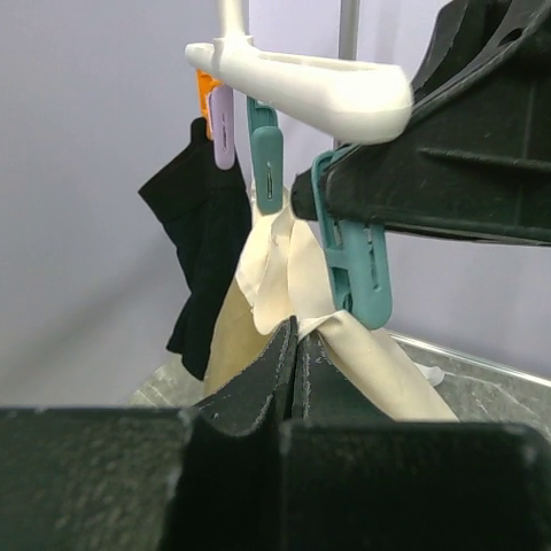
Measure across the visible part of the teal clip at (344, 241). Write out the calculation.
Actual size ≈ 2.0 cm
Edges: (324, 245), (383, 234)
Size in the image = sqrt((383 - 324)^2 + (245 - 234)^2) = 60 px
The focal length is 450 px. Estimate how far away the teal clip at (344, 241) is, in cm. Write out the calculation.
Depth = focal length * actual size / size in the image = 450 * 2.0 / 60 = 15.0 cm
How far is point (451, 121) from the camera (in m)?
0.139
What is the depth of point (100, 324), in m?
0.568
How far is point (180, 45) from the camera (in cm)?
56.5
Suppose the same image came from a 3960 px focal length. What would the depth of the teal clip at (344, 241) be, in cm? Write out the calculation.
Depth = focal length * actual size / size in the image = 3960 * 2.0 / 60 = 132.0 cm
